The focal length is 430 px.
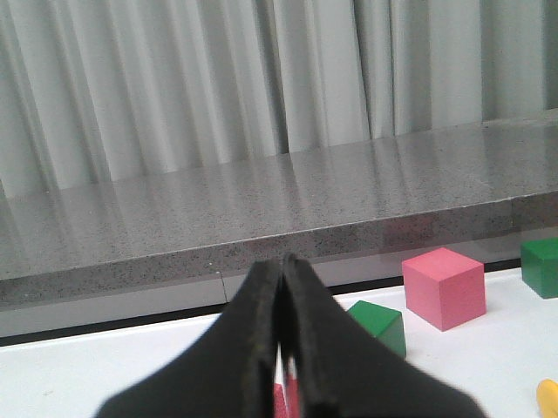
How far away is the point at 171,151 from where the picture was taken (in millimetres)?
1134

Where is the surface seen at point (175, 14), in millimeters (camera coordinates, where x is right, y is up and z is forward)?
(-263, 444, 1088)

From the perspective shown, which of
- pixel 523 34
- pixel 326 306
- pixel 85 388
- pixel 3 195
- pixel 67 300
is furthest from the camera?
pixel 3 195

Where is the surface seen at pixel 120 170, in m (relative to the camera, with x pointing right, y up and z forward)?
(-0.430, 0.053, 1.163)

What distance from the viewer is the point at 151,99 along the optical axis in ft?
3.64

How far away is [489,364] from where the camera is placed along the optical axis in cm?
39.4

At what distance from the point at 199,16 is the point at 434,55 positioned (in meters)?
0.59

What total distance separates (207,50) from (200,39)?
31 millimetres

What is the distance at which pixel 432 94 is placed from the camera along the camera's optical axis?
110.6 centimetres

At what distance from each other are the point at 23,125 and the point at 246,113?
59.5 centimetres

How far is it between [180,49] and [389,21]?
0.53m

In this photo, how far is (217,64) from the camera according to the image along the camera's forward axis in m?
1.10

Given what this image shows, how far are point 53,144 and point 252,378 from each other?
121.9 centimetres

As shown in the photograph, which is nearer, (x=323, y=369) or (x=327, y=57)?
(x=323, y=369)

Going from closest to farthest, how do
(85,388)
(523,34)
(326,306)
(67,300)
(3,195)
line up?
(326,306)
(85,388)
(67,300)
(523,34)
(3,195)

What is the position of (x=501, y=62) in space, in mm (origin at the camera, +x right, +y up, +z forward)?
(564, 324, 1096)

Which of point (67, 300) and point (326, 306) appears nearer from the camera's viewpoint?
point (326, 306)

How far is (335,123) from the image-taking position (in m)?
1.12

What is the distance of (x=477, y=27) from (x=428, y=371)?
2.937 ft

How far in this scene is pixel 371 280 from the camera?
55.5 centimetres

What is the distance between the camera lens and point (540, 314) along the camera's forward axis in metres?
0.45

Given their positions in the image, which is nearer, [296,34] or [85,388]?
[85,388]

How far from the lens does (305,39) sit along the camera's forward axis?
1.09 m
